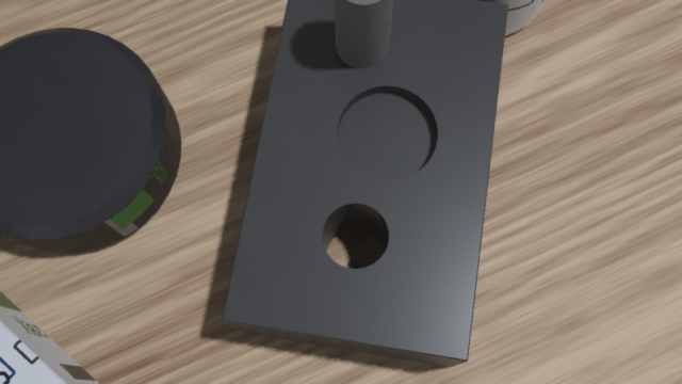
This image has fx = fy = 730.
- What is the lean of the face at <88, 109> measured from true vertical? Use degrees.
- Approximately 90°
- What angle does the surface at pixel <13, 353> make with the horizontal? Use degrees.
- Approximately 0°
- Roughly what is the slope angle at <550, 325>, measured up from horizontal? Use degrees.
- Approximately 0°
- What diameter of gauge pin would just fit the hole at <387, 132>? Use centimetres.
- Approximately 4 centimeters
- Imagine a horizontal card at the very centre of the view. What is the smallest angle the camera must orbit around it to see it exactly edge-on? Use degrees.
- Approximately 74°
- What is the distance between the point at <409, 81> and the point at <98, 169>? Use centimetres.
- Approximately 12 centimeters
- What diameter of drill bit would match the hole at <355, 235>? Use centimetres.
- Approximately 2 centimeters
